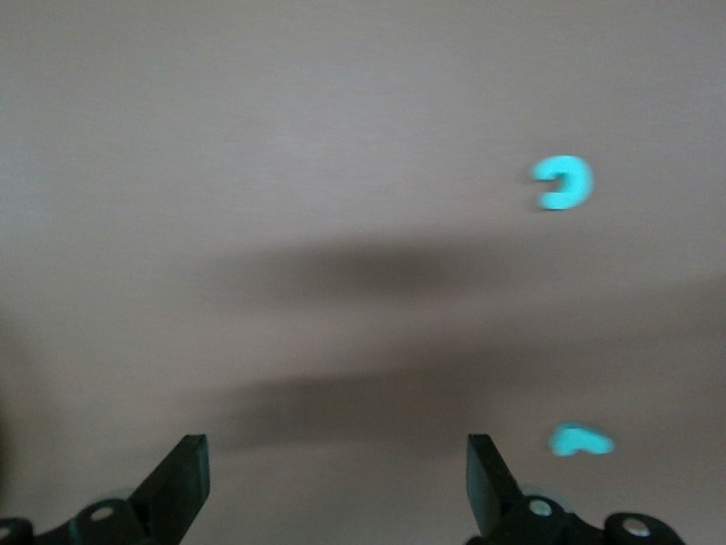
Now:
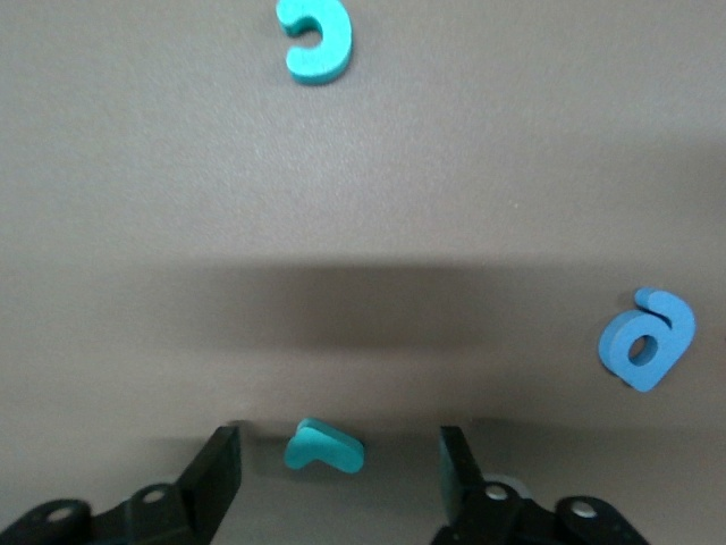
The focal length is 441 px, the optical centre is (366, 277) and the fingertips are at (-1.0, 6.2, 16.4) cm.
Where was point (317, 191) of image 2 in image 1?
[553, 275]
